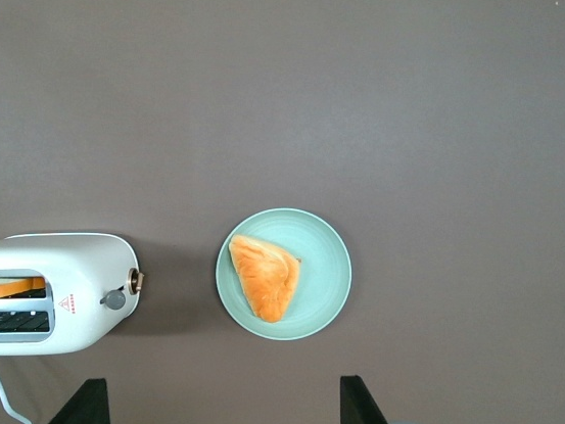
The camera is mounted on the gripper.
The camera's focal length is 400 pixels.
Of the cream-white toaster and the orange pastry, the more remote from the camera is the orange pastry.
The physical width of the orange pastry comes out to 9.0 centimetres.
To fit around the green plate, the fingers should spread 20.0 centimetres.
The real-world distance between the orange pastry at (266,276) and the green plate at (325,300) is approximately 10.5 centimetres.
